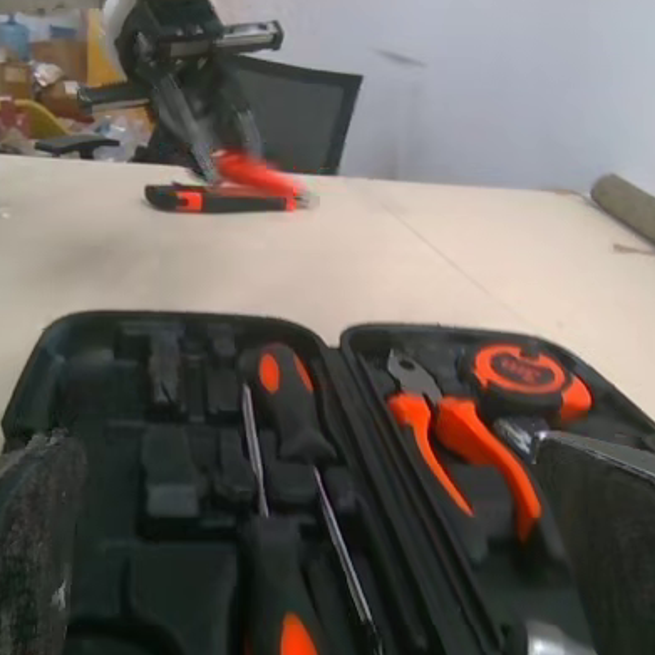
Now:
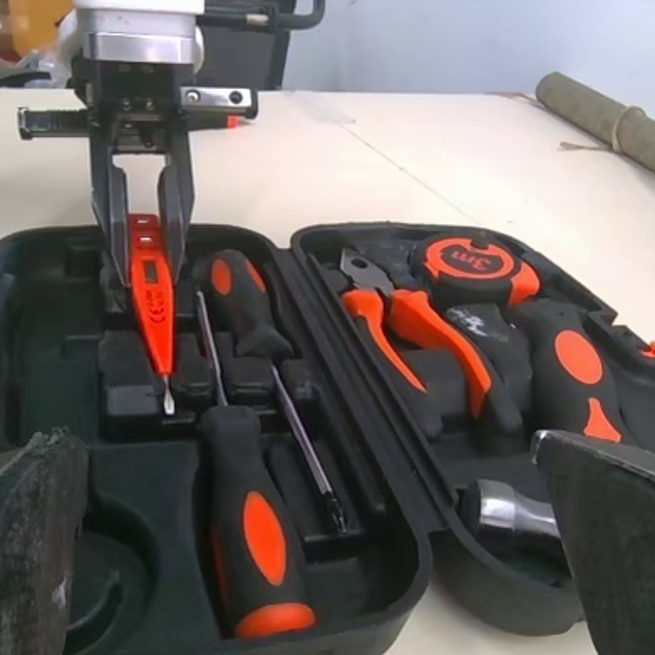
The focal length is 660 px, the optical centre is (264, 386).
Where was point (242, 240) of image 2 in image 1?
[291, 335]
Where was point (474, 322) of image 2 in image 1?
[523, 438]
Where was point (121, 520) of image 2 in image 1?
[152, 631]
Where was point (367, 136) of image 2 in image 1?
[421, 227]
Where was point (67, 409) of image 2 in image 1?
[108, 500]
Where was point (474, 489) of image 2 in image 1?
[521, 630]
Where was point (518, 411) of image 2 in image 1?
[566, 542]
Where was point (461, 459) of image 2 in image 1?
[507, 590]
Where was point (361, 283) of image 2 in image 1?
[408, 387]
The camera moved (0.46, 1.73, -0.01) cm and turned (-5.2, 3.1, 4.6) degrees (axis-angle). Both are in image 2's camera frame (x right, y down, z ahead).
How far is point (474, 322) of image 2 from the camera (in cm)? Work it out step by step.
In image 1: (523, 438)
Lens distortion: small
With the camera's turn undone = (523, 438) rotated by (5.2, -3.1, -4.6) degrees = (483, 359)
Disparity in y = 359 − 322 = 37 px
Pixels from centre = 359 − 386 = -27 px
Depth = (focal length × move down − pixels from centre × move ahead) / disparity = (660 × 1.73 − (-27) × (-0.01)) / 37 = (1141.8 − 0.27) / 37 = 1141.53 / 37 = 30.9 cm
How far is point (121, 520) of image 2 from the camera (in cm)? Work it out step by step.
In image 1: (152, 631)
Lens distortion: small
With the camera's turn undone = (152, 631) rotated by (5.2, -3.1, -4.6) degrees = (136, 576)
Disparity in y = 576 − 520 = 56 px
Pixels from centre = 576 − 386 = 190 px
Depth = (focal length × move down − pixels from centre × move ahead) / disparity = (660 × 1.73 − 190 × (-0.01)) / 56 = (1141.8 − (-1.9)) / 56 = 1143.7 / 56 = 20.4 cm
